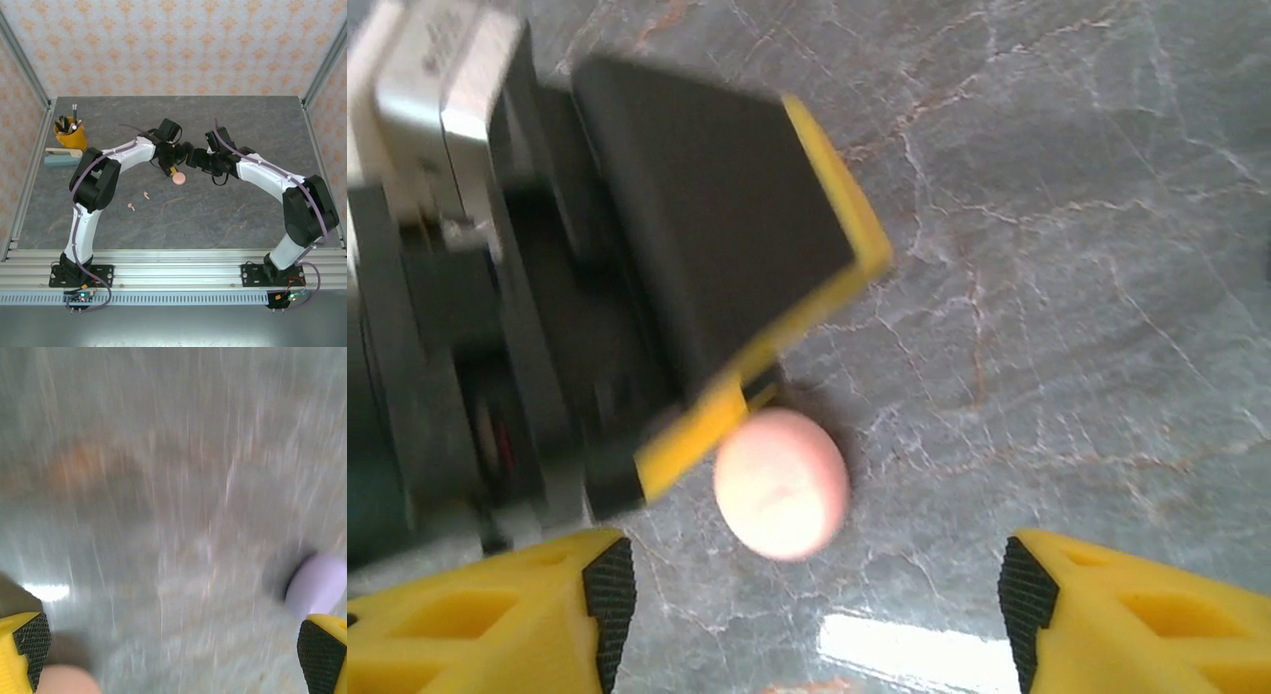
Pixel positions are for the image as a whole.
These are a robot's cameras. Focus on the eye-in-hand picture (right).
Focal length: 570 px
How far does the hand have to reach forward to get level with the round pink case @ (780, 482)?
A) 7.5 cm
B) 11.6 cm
A
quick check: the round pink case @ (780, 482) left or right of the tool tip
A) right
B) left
B
